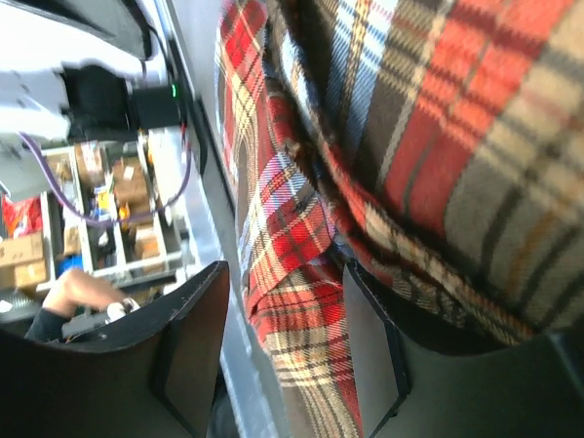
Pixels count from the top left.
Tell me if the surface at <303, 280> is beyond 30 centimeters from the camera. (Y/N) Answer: N
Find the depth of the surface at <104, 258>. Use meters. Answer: 3.544 meters
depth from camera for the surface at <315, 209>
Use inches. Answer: 5.9 inches
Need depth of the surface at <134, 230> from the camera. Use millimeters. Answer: 3602 millimeters
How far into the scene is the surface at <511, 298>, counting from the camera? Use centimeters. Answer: 8.7 centimeters
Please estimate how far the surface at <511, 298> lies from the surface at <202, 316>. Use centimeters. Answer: 7.7 centimeters
